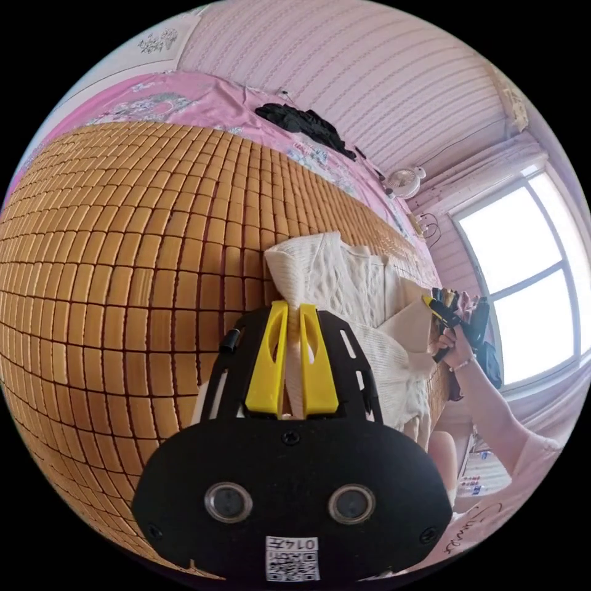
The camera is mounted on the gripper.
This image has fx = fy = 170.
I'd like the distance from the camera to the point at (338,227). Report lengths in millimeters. It's 444 millimeters away.
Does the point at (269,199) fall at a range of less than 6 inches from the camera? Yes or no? No.
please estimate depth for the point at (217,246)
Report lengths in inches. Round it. 9 inches from the camera.
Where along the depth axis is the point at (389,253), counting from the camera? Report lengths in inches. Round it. It's 25 inches away.
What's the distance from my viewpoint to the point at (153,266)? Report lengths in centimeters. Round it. Looks like 17 centimeters.
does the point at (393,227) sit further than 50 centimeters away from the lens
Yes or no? Yes.
